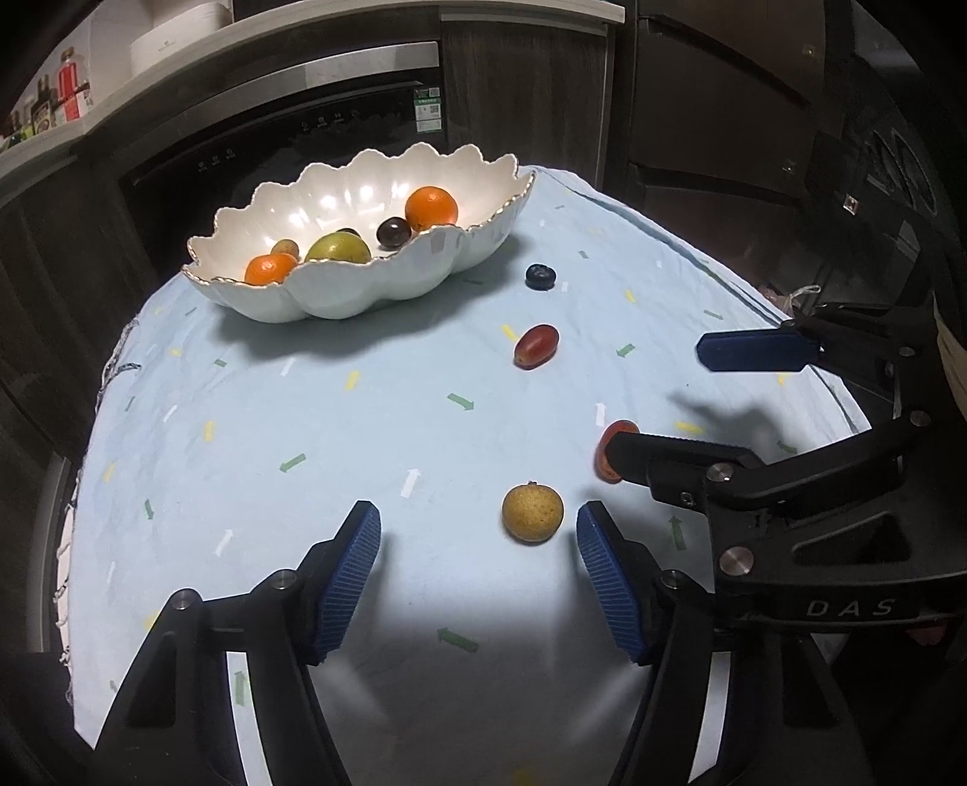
[INFO] the light blue cloth z-depth (cm): 19.5
[INFO] the white scalloped bowl at (x=357, y=194) ↔ the light blue cloth at (x=226, y=396) distance (cm): 26.6
[INFO] the small tan fruit at (x=532, y=508) width, estimated (cm): 2.3
